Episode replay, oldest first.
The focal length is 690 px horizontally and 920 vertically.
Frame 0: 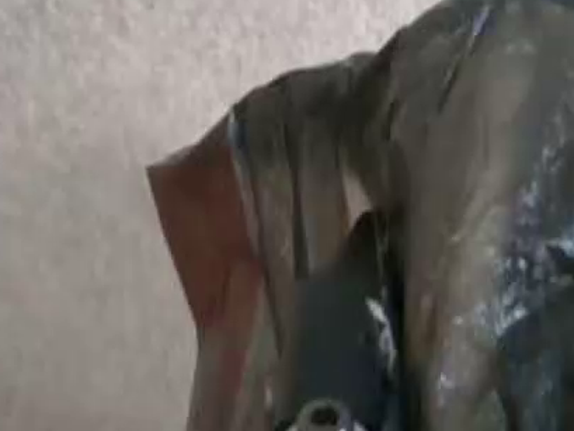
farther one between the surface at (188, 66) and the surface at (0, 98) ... surface at (188, 66)
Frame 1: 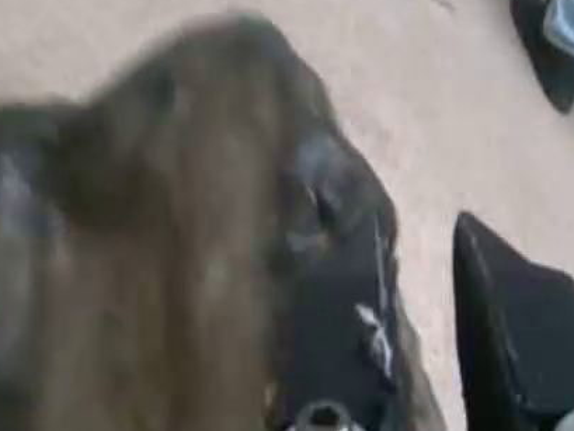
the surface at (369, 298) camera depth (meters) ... 0.11
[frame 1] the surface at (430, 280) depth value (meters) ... 0.80
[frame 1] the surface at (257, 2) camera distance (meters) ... 0.85
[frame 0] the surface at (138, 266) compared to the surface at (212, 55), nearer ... surface at (138, 266)
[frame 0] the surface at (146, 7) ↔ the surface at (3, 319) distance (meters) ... 0.16
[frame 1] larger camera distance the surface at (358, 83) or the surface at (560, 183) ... surface at (560, 183)
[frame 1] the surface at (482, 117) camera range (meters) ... 1.12
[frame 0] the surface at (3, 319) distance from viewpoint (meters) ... 0.32
